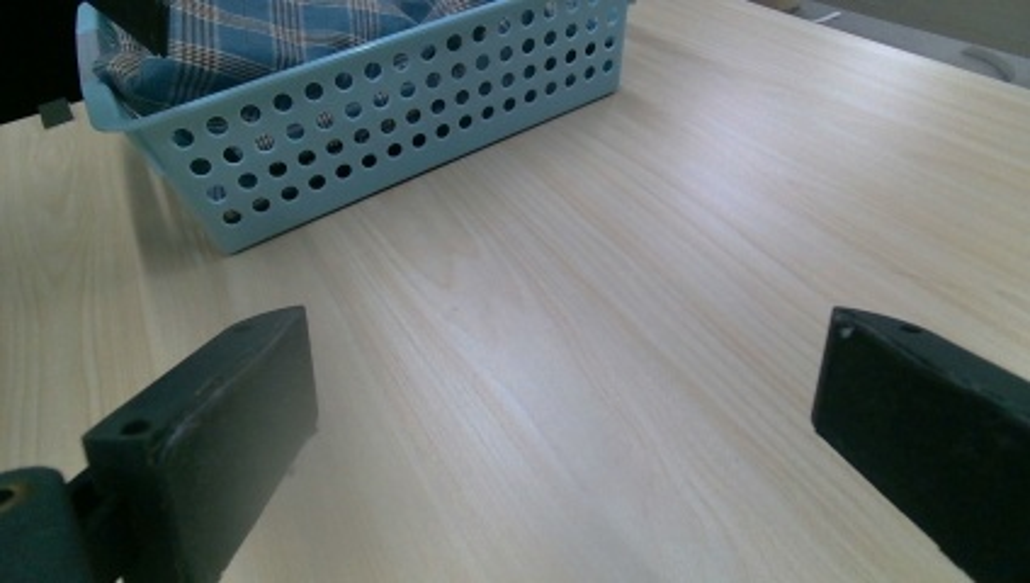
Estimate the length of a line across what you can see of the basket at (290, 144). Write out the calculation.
Real size ≈ 21.9 cm
Edges: (96, 127), (533, 125)
Apparent size = √((533 − 96)² + (127 − 125)²) = 437 px
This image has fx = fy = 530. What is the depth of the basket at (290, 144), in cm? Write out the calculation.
Distance from the camera = focal length × real size ÷ apparent size = 530 × 21.9 ÷ 437 = 26.6 cm
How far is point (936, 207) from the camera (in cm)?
25.5
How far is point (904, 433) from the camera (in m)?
0.07
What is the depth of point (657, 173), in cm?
29.3
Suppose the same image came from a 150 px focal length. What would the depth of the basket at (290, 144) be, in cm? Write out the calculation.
Distance from the camera = focal length × real size ÷ apparent size = 150 × 21.9 ÷ 437 = 7.5 cm
